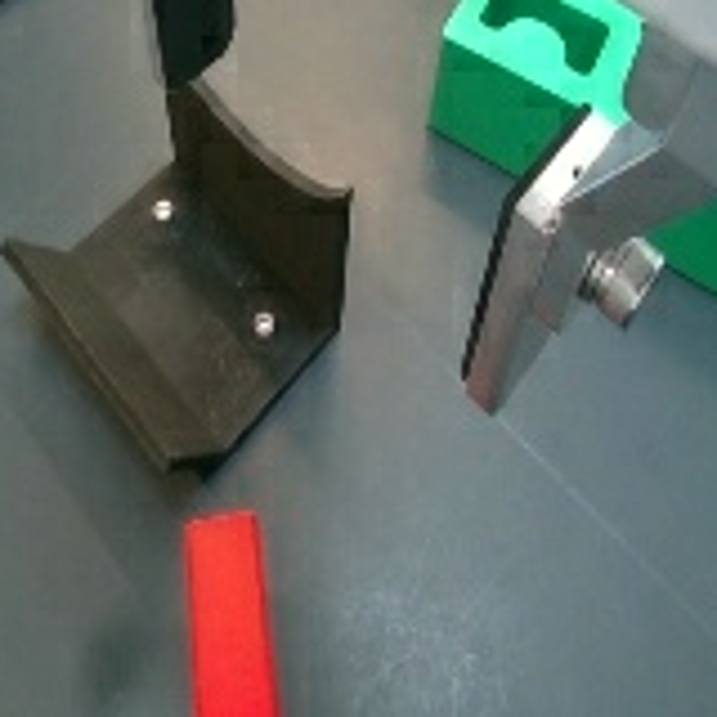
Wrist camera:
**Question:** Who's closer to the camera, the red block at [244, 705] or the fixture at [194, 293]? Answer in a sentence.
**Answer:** When the red block at [244, 705] and the fixture at [194, 293] are compared by distance to the camera, the closer is the red block.

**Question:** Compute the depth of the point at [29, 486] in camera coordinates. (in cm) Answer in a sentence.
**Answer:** Relative to the camera, the point at [29, 486] sits at a depth of 29.7 centimetres.

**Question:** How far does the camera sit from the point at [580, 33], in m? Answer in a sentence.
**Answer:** The point at [580, 33] appears at a camera distance of 0.390 metres.

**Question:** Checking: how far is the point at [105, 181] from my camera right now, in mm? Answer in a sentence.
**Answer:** The range from the camera to the point at [105, 181] is 372 millimetres.

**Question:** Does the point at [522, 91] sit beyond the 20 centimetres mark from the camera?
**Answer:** yep

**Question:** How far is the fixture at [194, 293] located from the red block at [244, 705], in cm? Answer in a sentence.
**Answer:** The red block at [244, 705] lies at a distance from the fixture at [194, 293] of about 17.0 centimetres.

